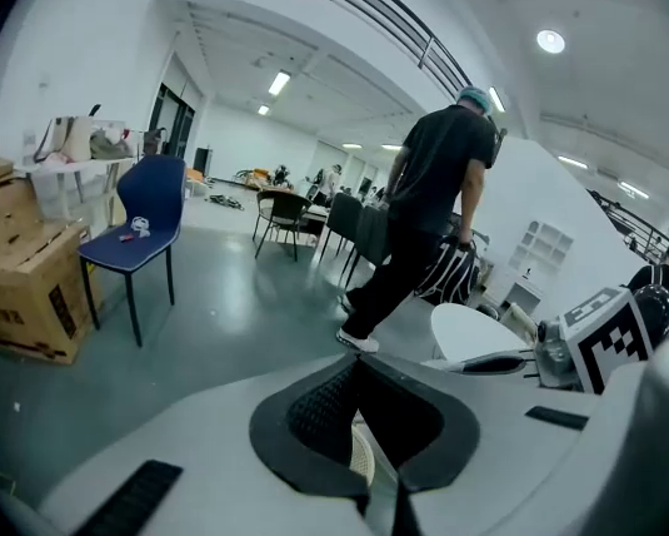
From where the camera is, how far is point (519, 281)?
275.6 cm

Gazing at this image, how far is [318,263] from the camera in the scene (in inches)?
89.00

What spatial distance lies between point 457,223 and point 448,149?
2286mm

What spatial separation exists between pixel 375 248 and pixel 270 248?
4.289 feet

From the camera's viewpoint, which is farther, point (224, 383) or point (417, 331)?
point (417, 331)

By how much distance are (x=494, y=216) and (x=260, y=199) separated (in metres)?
4.915

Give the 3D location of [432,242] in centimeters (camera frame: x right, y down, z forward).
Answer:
(50.7, -13.3, 90.4)

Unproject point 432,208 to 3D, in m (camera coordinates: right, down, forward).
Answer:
(0.479, -0.295, 0.837)

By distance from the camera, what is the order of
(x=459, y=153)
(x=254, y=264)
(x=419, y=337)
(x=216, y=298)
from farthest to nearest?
(x=254, y=264)
(x=419, y=337)
(x=216, y=298)
(x=459, y=153)

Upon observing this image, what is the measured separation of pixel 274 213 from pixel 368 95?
10.276 feet

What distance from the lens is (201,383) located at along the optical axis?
0.738 meters

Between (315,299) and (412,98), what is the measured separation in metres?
3.003

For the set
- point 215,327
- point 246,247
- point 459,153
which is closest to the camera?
point 459,153

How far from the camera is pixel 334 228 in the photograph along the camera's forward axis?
2.033 m

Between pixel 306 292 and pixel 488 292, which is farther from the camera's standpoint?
pixel 488 292

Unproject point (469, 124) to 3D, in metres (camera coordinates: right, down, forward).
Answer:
(0.638, -0.699, 0.641)

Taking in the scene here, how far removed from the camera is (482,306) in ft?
7.424

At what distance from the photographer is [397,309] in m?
1.878

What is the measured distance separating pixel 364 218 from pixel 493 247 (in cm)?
398.3

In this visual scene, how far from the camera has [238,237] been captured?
2.229 metres

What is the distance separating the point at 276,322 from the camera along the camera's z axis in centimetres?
126.0

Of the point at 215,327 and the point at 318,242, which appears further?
the point at 318,242

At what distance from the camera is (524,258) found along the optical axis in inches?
114.22
